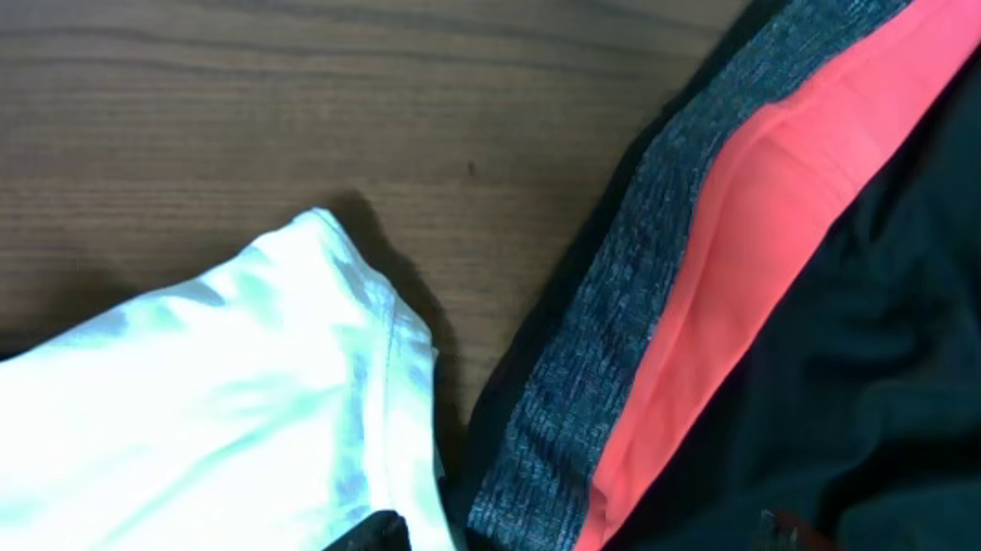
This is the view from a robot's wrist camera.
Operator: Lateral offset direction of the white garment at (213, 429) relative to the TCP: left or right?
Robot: left
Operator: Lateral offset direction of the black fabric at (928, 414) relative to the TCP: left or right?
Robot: right
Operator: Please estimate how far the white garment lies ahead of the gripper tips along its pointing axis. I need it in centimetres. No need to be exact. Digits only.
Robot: 8
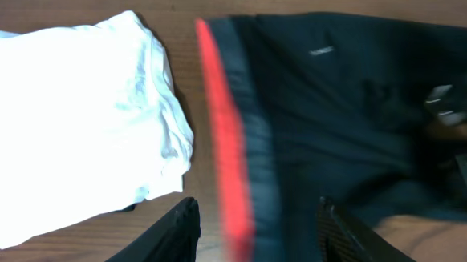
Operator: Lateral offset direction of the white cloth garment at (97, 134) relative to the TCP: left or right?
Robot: left
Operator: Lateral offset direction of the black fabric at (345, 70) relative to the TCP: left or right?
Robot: right
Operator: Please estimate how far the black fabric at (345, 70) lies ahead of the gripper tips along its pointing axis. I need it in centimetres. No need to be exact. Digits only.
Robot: 30
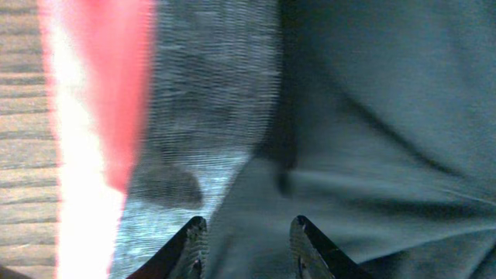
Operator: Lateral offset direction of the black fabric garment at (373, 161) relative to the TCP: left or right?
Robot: right
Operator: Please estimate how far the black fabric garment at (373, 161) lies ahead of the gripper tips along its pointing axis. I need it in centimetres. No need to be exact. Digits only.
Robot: 3
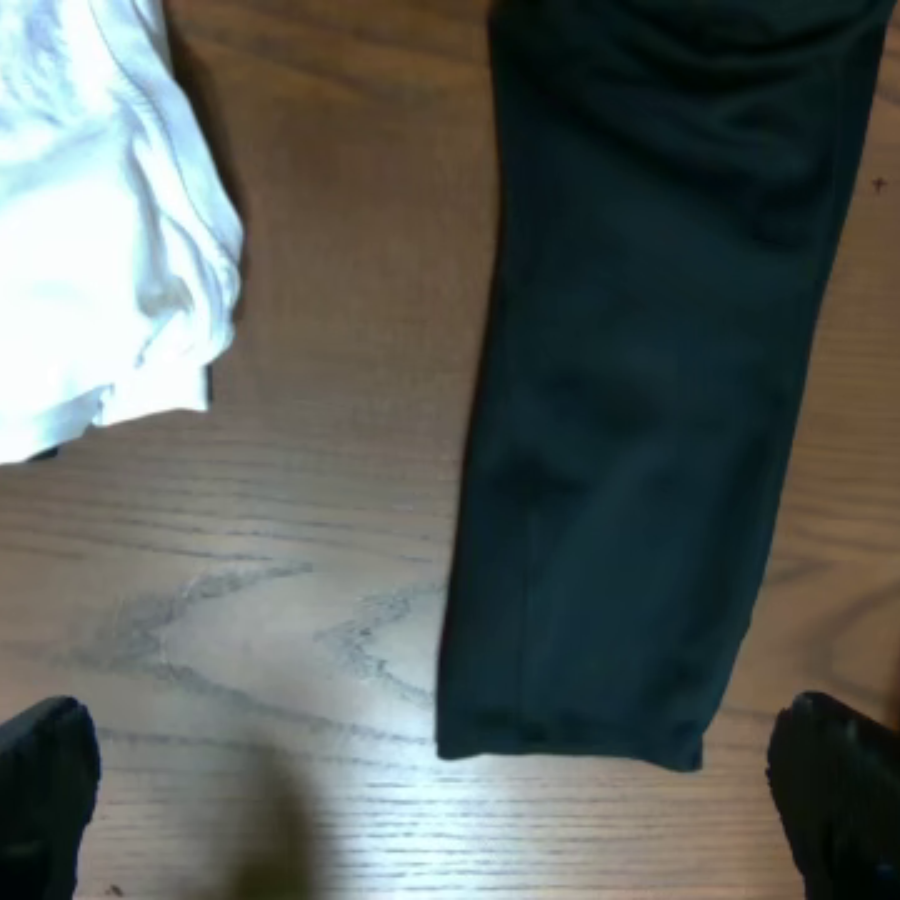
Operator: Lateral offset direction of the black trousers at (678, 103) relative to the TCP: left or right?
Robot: right
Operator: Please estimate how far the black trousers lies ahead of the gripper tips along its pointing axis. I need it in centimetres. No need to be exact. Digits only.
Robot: 27
